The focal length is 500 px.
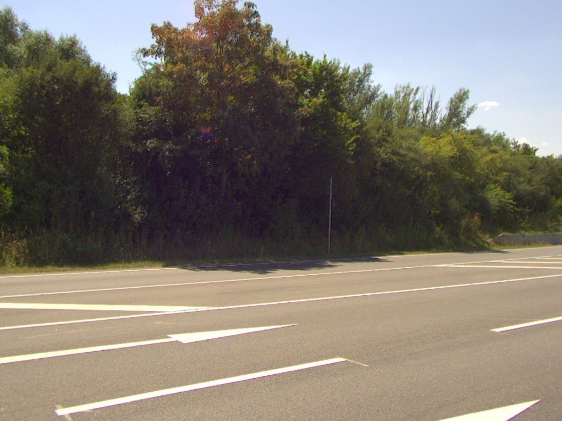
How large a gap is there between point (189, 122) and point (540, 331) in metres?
16.7

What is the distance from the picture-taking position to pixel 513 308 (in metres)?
8.98

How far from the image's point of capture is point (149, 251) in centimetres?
1810

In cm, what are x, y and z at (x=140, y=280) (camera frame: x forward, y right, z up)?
(1123, -328, -157)

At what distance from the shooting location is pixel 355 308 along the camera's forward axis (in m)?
8.35

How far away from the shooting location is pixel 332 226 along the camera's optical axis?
26726 millimetres

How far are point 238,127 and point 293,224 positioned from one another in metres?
6.90

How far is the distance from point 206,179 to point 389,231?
1155cm

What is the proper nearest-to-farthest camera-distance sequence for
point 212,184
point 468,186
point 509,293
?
point 509,293 < point 212,184 < point 468,186

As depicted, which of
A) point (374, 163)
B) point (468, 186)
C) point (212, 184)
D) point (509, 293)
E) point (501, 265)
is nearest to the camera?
point (509, 293)

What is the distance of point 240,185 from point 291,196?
283 cm

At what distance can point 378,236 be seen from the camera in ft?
91.9

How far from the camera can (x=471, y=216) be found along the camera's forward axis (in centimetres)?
3726

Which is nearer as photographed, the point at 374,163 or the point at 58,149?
the point at 58,149

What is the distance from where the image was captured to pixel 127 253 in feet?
56.8

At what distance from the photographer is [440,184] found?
102 feet

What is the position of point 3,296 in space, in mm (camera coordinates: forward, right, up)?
(8350, -5009, -1499)

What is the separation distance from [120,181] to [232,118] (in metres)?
5.01

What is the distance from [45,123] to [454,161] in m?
25.3

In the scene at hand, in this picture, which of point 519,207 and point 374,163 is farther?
point 519,207

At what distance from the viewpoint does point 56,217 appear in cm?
1702

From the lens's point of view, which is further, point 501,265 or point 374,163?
point 374,163

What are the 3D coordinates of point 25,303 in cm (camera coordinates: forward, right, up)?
(776, -425, -149)
